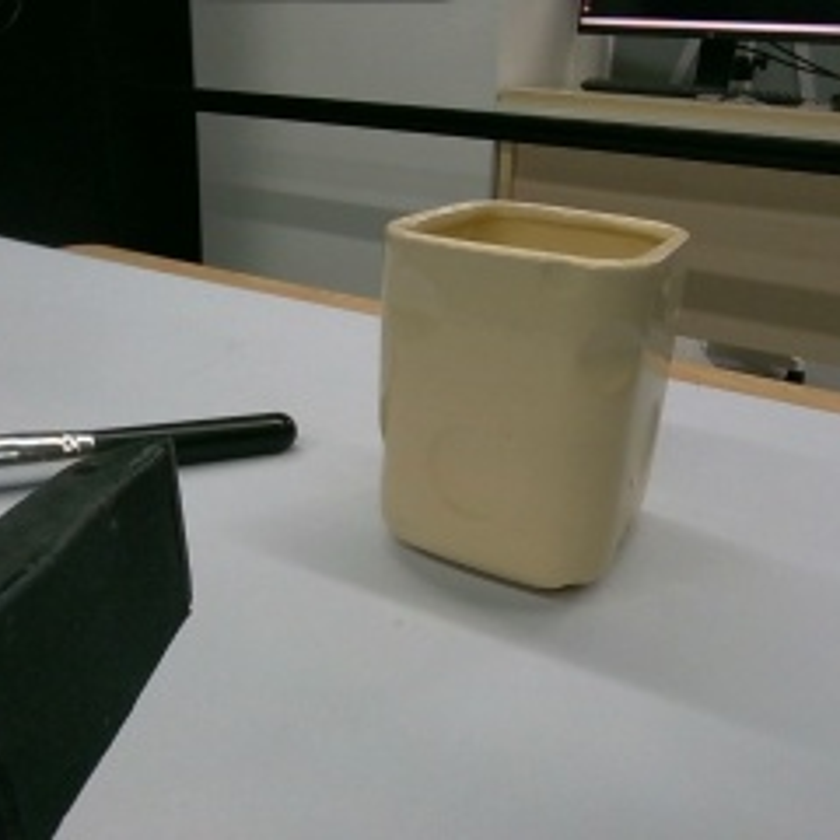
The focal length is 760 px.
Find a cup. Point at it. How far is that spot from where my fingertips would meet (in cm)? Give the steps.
Where the fingertips would meet: pixel (528, 463), depth ≈ 11.2 cm
Cup: pixel (526, 390), depth ≈ 21.2 cm
Ahead = object depth - fingertip depth = 21.2 - 11.2 = 10.0 cm
Right of the fingertips ≈ 0.8 cm
Down from the fingertips ≈ -1.5 cm
Straight-line distance = √(ahead² + right² + down²) = √(10.0² + 0.8² + (-1.5)²) = 10.1 cm
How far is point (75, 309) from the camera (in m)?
0.485
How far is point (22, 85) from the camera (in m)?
1.272
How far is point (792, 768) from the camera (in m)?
0.186
